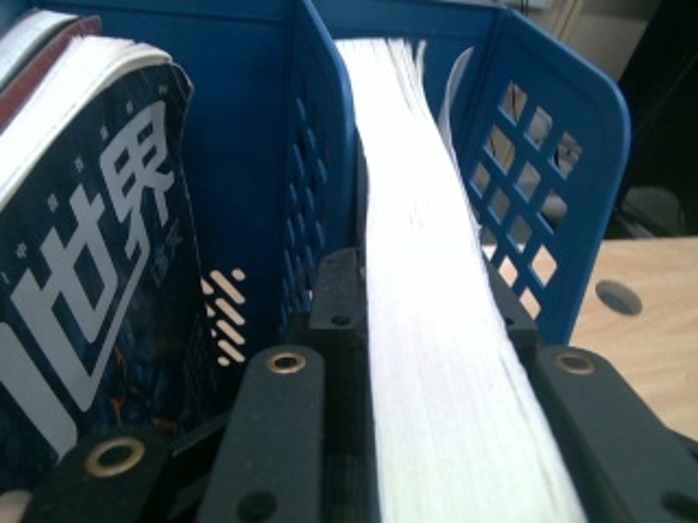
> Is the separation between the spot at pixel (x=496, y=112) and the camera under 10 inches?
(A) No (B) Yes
B
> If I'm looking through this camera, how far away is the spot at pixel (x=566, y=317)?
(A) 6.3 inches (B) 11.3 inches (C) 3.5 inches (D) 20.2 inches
A
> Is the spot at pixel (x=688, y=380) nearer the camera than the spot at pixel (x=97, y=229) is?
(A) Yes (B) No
B
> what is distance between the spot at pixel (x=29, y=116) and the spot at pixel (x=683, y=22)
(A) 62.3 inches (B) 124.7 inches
A
